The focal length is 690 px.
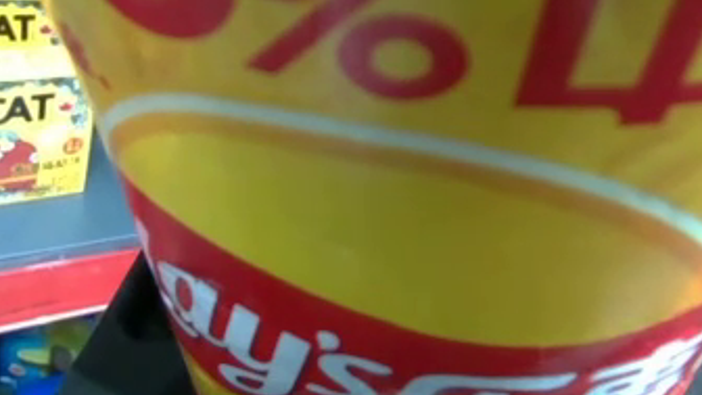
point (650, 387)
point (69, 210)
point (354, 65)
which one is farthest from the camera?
point (69, 210)

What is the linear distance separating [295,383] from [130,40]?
0.116 feet

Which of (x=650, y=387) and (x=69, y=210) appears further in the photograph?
(x=69, y=210)

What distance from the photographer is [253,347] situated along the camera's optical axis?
0.209ft

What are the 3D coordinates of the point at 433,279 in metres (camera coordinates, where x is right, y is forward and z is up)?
(0.006, 0.052, -0.006)

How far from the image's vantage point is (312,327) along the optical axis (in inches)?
2.32

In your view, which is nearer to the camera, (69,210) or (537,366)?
(537,366)

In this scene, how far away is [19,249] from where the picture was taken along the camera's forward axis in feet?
1.441

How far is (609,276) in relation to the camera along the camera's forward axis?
51 millimetres

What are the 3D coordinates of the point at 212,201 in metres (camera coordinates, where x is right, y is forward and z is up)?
(-0.011, 0.053, 0.000)

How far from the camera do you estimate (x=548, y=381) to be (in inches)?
2.34

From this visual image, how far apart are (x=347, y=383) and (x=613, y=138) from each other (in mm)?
33

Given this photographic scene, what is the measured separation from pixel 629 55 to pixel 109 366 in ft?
0.232

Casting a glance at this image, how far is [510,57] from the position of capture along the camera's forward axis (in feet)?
0.128

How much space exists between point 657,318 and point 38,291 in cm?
45.2

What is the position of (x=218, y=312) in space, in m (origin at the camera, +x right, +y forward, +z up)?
(-0.012, 0.063, -0.010)

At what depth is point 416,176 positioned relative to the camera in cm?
4.6

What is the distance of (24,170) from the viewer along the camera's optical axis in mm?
450

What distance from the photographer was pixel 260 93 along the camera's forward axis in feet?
0.145

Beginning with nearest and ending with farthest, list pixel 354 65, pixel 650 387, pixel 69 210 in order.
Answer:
1. pixel 354 65
2. pixel 650 387
3. pixel 69 210

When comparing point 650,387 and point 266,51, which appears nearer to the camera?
point 266,51
